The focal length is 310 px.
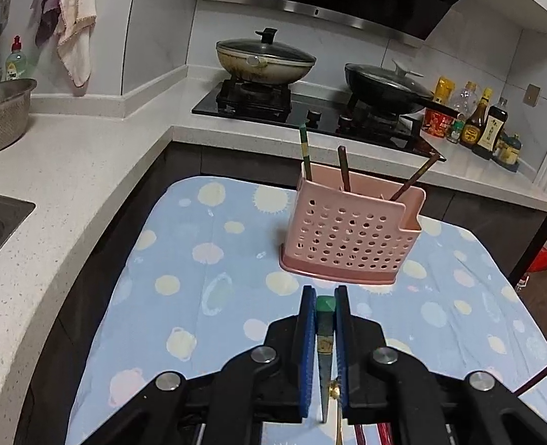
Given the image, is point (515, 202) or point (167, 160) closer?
point (167, 160)

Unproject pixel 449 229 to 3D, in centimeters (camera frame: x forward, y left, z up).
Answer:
(60.5, -38.4, -1.8)

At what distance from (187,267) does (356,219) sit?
0.769ft

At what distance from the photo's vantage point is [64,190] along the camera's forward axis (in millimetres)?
405

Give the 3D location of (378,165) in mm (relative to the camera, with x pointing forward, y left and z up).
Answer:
(741, -262, 144)

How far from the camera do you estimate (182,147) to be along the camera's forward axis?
72.3 cm

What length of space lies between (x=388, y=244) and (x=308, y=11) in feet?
3.21

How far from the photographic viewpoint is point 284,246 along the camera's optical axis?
1.487 ft

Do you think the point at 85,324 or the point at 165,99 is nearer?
the point at 85,324

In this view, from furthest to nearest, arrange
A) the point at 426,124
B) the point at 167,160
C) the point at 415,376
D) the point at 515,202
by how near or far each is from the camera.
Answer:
the point at 426,124, the point at 515,202, the point at 167,160, the point at 415,376

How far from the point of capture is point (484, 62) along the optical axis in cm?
105.4

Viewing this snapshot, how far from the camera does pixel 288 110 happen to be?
0.90 metres

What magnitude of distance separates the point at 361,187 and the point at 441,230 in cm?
29.8

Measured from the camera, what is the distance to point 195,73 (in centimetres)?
113.9

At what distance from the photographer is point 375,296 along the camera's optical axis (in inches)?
16.93

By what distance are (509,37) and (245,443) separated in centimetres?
169.0

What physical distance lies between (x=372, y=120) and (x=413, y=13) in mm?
471

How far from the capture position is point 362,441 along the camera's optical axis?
24.9cm

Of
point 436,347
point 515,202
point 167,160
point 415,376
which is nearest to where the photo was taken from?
point 415,376

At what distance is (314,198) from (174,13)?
84.8cm

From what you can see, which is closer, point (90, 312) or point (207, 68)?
point (90, 312)

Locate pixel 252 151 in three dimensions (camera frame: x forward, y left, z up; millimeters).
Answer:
(726, 53, 167)

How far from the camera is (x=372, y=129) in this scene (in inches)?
36.10
